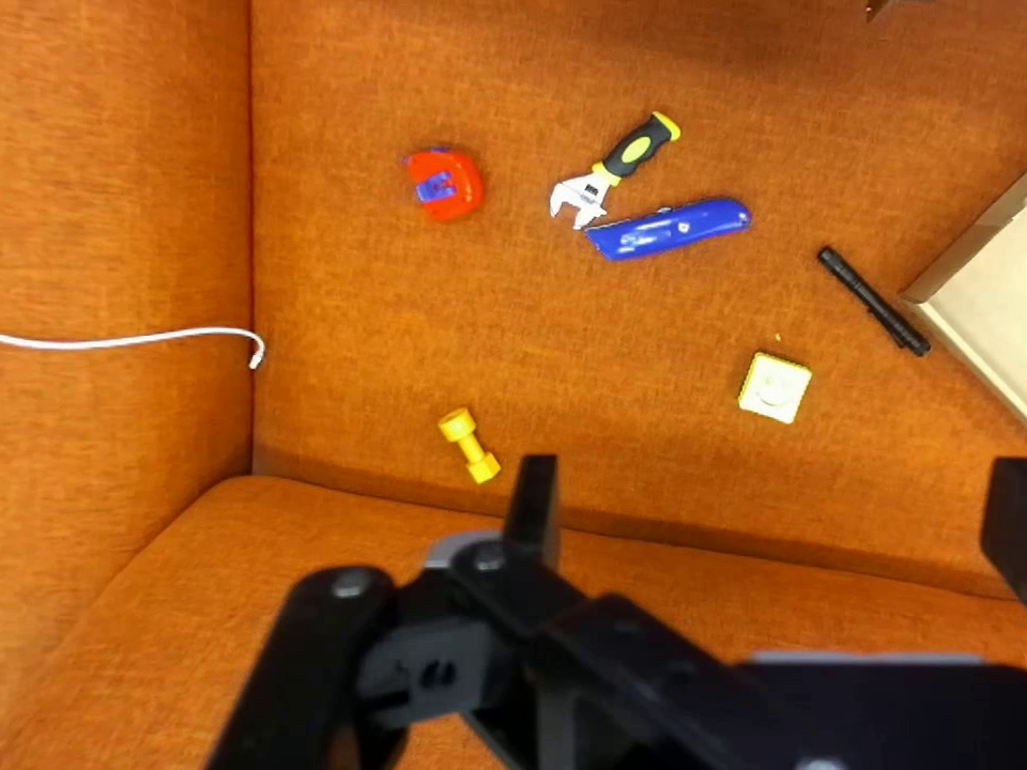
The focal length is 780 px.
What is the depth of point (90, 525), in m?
0.661
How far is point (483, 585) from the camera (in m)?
0.109
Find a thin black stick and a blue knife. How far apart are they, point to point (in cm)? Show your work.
Thin black stick: at (872, 299), depth ~ 68.2 cm
Blue knife: at (669, 227), depth ~ 67.8 cm
Offset across the image ~ 18.8 cm
Depth offset = 68.2 - 67.8 = 0.4 cm
Total distance = sqrt(offset across the image**2 + depth offset**2) = sqrt(18.8**2 + 0.4**2) = 18.8 cm
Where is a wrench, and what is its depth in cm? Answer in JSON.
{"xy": [615, 172], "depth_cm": 67.7}
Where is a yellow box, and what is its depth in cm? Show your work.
Position in the image: (776, 387)
Edges: (745, 378), (802, 397)
Apparent size = sqrt((802 - 745)**2 + (397 - 378)**2) = 60 px
Real size ~ 5.4 cm
Depth = focal length * real size / apparent size = 780 * 5.4 / 60 = 70.2 cm
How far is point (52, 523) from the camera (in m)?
0.649
